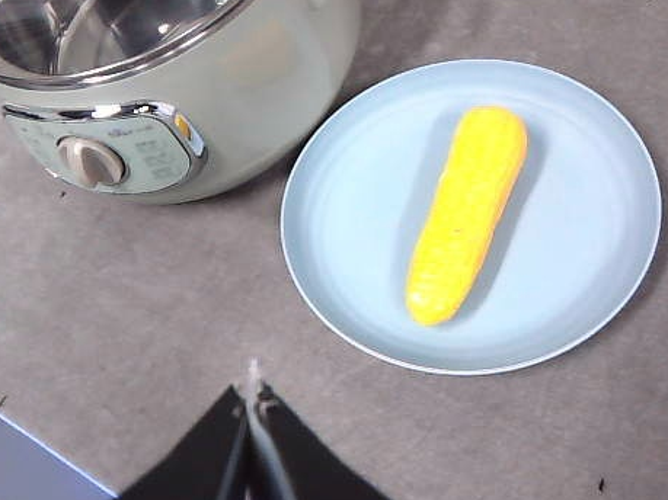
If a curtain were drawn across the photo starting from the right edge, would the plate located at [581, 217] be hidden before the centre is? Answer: Yes.
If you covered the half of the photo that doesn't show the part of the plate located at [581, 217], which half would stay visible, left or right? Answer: Right.
